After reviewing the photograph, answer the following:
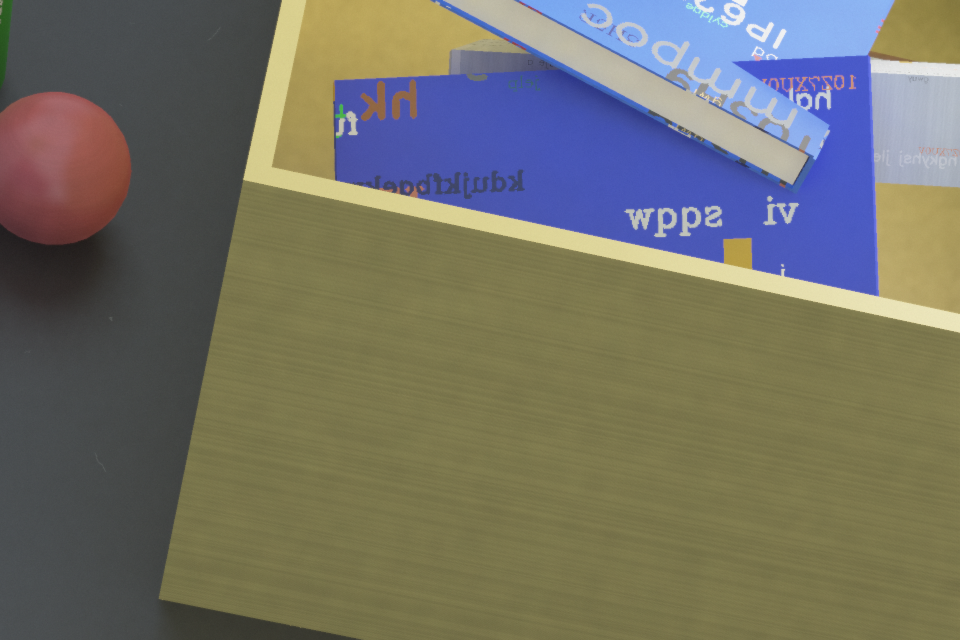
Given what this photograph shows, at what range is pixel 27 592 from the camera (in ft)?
3.124

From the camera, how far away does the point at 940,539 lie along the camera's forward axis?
88.9cm

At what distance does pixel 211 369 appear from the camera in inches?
33.90

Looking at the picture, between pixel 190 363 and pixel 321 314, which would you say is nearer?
pixel 321 314

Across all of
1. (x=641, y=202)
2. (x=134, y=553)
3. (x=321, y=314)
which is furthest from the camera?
(x=134, y=553)

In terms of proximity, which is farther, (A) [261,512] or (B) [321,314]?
(A) [261,512]

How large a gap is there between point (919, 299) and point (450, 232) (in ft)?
1.198

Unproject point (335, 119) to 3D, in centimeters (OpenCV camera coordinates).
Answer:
(-4.8, -6.7, 92.6)

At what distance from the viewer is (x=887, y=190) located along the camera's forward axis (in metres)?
1.151

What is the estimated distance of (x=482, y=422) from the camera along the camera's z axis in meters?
0.867

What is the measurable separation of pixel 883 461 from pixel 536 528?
118mm

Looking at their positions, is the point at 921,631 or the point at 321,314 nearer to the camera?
the point at 321,314

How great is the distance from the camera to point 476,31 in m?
1.161

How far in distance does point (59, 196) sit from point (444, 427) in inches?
8.38

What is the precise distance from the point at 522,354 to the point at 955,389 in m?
0.130

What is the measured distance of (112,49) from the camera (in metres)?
1.118

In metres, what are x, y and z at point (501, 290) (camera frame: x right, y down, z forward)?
(0.006, -0.009, 0.819)

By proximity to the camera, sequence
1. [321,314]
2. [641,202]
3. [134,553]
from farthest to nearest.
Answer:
[134,553] → [641,202] → [321,314]

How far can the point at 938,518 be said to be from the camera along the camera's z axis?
0.881 meters

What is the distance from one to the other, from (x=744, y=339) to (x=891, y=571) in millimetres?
124

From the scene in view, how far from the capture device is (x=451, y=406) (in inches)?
33.97

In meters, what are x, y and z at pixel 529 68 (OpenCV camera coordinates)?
(0.017, -0.086, 0.952)

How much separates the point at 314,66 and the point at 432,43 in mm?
53
